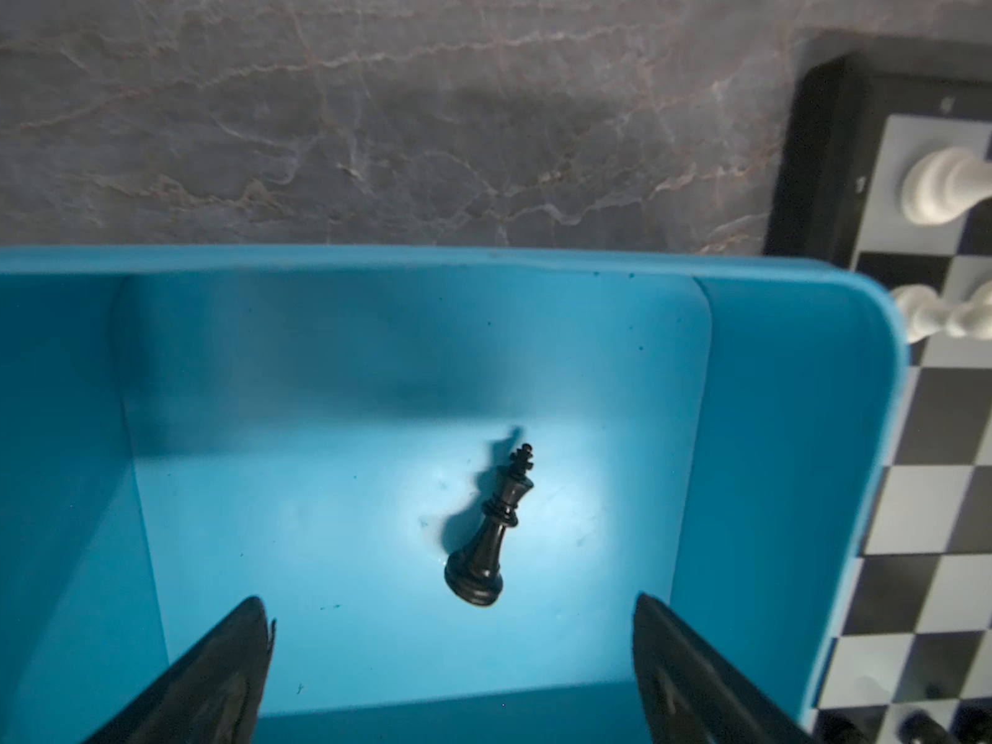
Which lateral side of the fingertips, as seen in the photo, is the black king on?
Right.
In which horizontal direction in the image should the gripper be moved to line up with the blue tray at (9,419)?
Left.
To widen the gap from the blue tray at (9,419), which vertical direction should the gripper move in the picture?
Down.
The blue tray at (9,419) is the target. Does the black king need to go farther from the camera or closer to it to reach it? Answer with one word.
Closer.
